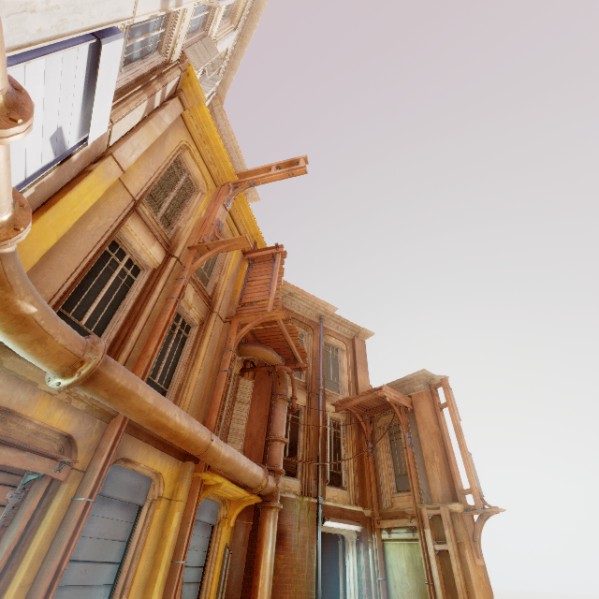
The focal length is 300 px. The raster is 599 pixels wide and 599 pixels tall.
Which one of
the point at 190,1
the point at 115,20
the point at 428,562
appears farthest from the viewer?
the point at 428,562

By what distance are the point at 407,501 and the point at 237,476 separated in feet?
24.4

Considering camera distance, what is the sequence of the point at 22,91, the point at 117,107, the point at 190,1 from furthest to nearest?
the point at 190,1 → the point at 117,107 → the point at 22,91

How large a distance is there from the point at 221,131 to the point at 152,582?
58.6 feet

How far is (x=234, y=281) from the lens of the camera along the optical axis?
10.7 metres

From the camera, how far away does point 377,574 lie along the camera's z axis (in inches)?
393

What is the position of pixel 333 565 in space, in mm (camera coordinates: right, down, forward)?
(1265, 9863, 11094)

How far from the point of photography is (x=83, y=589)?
4.57 m

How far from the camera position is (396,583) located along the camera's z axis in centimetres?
971

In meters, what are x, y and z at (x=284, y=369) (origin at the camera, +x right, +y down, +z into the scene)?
(-0.54, 2.44, 10.49)

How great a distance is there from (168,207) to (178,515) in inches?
282

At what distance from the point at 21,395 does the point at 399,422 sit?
12726mm

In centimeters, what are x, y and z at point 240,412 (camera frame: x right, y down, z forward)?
(-197, 374, 992)

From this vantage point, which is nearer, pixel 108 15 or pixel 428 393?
pixel 108 15

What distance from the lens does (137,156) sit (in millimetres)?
6438

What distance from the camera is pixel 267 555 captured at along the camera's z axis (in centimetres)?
795

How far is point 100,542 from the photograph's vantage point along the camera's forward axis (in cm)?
492

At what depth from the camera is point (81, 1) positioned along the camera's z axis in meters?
2.96

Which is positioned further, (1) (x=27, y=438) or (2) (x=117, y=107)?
(2) (x=117, y=107)

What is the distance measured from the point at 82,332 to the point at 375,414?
11545 millimetres

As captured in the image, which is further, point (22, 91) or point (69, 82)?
point (69, 82)

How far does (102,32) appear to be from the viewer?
12.3ft

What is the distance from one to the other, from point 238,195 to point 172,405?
321 inches
